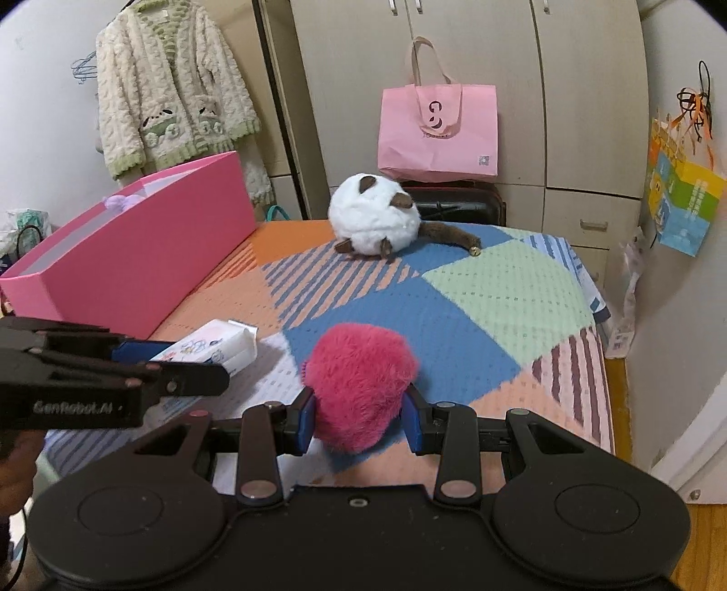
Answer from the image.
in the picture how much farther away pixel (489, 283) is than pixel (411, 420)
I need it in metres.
Approximately 0.141 metres.
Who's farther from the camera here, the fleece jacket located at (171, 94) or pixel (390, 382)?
The fleece jacket located at (171, 94), by depth.
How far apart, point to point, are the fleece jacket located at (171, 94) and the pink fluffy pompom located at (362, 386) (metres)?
Just about 1.131 metres.
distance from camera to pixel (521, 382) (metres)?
0.174 metres or so.
